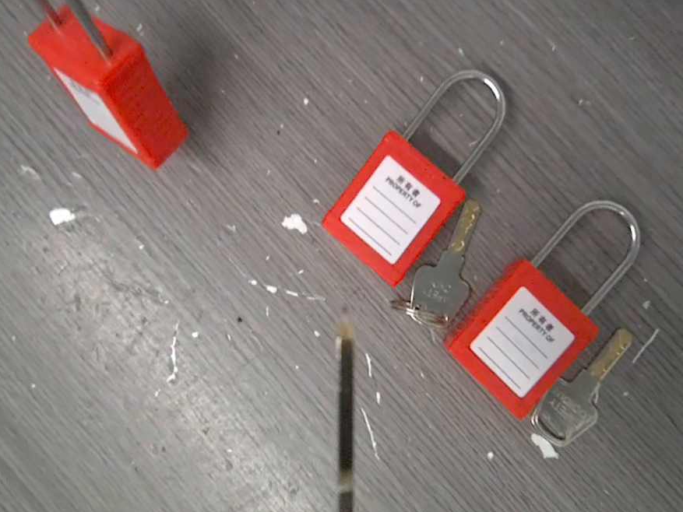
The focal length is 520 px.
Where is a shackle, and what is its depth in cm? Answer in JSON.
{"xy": [468, 73], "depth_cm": 21.0}
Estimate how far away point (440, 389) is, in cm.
22.2
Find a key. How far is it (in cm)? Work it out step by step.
Position in the image: (567, 414)
Endpoints: (543, 434), (623, 354)
Size in pixels = √((623 - 543)² + (434 - 354)²) = 113 px
Physical size ≈ 4.5 cm
Depth = focal length · physical size / size in pixels = 520 · 4.5 / 113 = 20.7 cm
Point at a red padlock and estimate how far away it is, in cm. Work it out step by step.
Position in the image: (526, 333)
Endpoints: (481, 383), (632, 213)
Size in pixels = √((632 - 481)² + (383 - 213)²) = 227 px
Physical size ≈ 9.3 cm
Depth = focal length · physical size / size in pixels = 520 · 9.3 / 227 = 21.3 cm
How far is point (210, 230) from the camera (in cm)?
23.0
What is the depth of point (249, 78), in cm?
22.9
